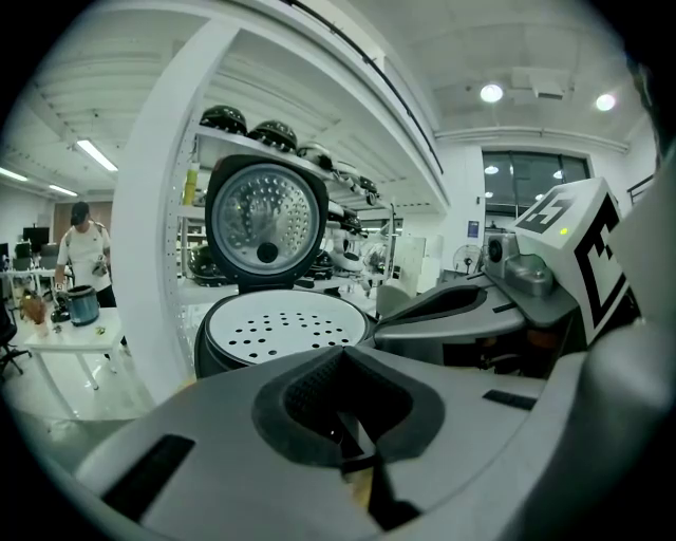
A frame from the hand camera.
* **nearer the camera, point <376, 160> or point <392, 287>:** point <392, 287>
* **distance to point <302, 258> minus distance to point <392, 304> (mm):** -765
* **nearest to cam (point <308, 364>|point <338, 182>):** point <308, 364>
